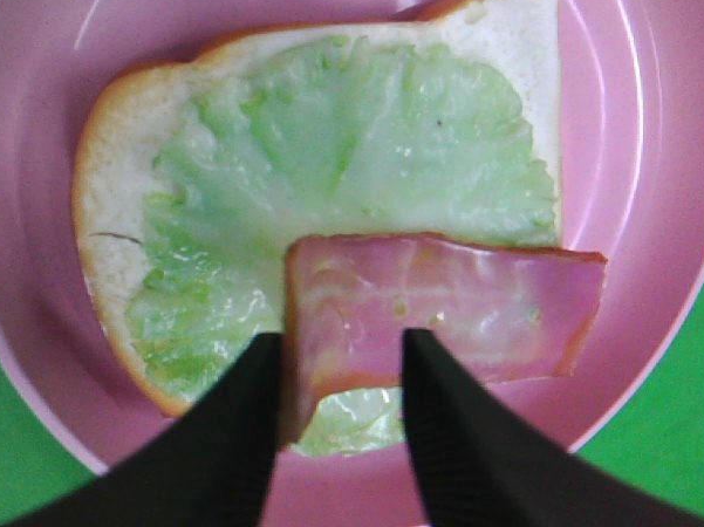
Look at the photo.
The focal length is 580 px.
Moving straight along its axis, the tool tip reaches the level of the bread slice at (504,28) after 5.8 cm.
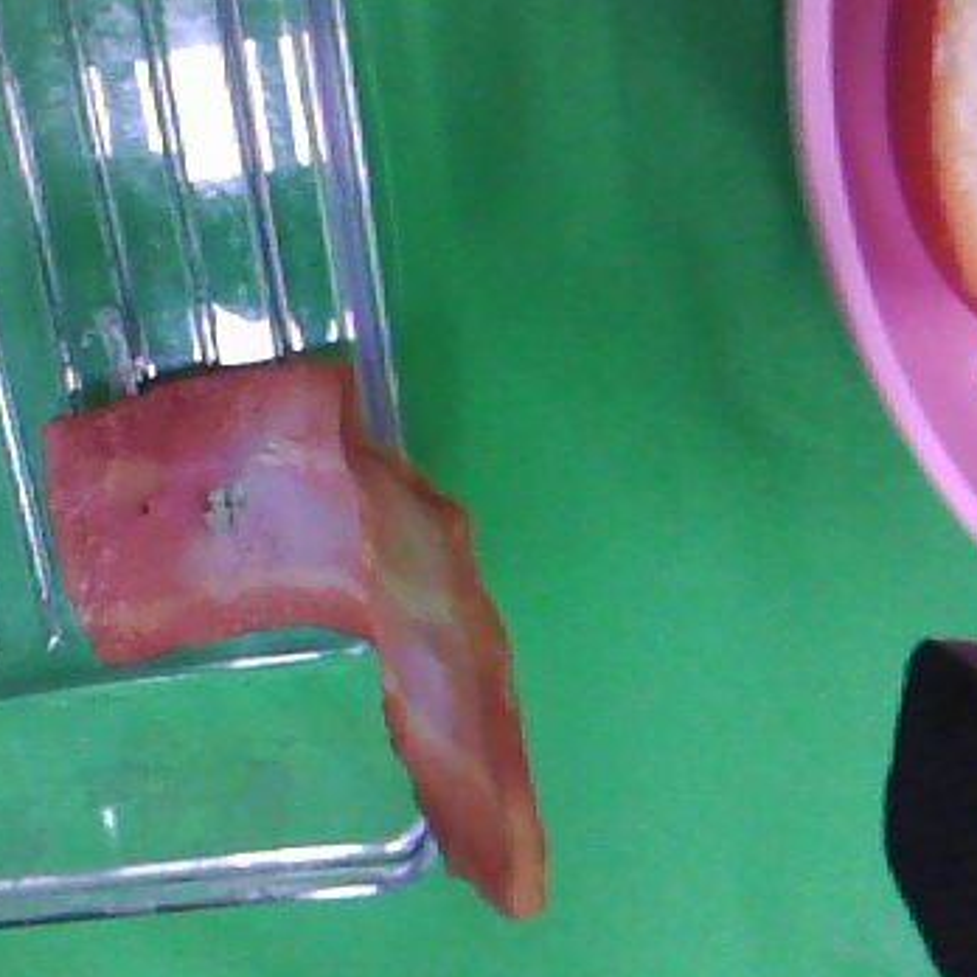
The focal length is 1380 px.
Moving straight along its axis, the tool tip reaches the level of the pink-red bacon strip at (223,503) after 9.0 cm.
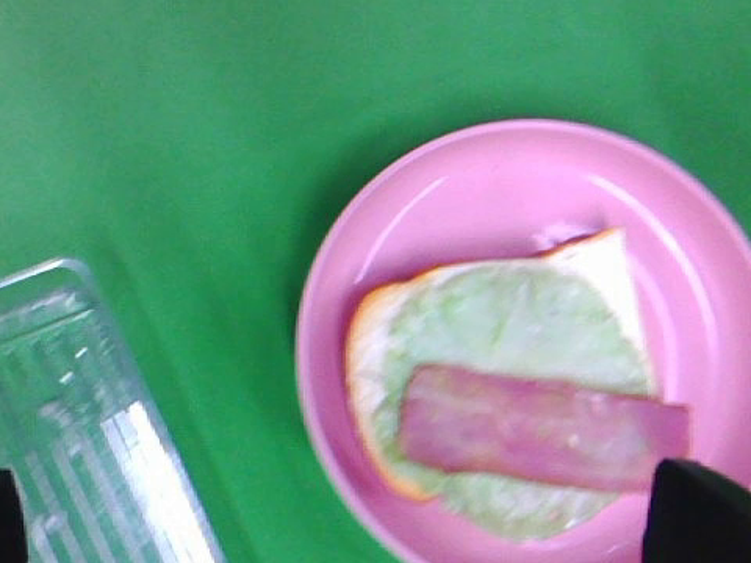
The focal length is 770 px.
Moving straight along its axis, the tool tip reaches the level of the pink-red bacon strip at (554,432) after 18.4 cm.
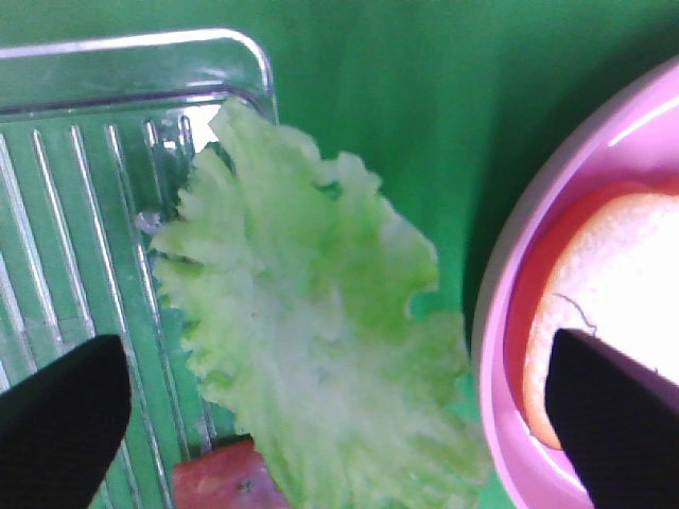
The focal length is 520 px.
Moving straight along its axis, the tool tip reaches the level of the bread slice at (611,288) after 4.8 cm.
